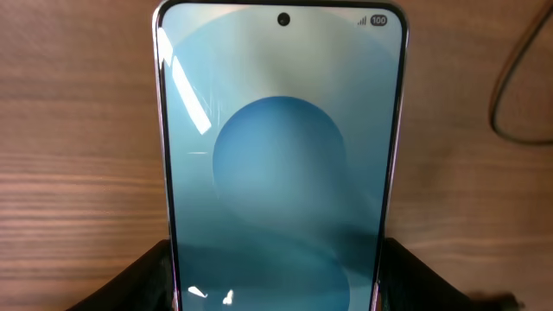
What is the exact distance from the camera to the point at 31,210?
20.4 cm

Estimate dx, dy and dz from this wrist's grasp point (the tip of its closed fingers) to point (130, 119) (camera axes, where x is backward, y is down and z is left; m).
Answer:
(-0.101, -0.060, 0.102)

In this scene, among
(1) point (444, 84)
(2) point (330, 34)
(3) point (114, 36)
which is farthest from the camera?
(1) point (444, 84)

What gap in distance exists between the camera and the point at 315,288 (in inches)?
3.82

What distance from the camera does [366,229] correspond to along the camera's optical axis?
9.3cm

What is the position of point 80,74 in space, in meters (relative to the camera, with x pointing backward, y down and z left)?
(-0.179, -0.053, 0.127)

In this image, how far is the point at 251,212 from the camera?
0.091 meters

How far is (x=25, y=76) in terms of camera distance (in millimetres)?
172

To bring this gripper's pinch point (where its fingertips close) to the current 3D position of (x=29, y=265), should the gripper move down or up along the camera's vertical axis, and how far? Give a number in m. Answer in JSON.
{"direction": "down", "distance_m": 0.054}

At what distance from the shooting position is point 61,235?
21.8 centimetres

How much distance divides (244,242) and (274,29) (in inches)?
2.62

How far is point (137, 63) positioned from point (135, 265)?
0.506 feet

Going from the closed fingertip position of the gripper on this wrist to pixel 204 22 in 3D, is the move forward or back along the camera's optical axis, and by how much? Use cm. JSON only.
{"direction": "back", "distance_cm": 1.7}

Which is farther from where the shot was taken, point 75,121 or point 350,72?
point 75,121

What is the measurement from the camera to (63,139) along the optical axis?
19.1 cm

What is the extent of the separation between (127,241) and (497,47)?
364 mm

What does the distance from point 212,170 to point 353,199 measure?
1.81 inches

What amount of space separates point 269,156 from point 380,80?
0.040 metres

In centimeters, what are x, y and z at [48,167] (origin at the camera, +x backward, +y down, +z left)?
(-19.6, 0.8, 16.1)

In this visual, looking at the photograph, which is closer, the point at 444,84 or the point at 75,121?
the point at 75,121

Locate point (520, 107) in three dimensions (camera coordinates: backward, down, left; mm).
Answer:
(-282, -50, -248)

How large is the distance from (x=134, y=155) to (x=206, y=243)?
14.5 centimetres

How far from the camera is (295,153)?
3.45 inches

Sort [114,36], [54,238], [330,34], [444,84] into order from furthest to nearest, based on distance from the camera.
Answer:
[444,84] → [54,238] → [114,36] → [330,34]

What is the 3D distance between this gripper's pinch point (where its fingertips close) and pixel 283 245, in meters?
0.005

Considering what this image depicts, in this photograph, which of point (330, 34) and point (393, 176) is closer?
point (330, 34)

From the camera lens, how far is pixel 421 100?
250 millimetres
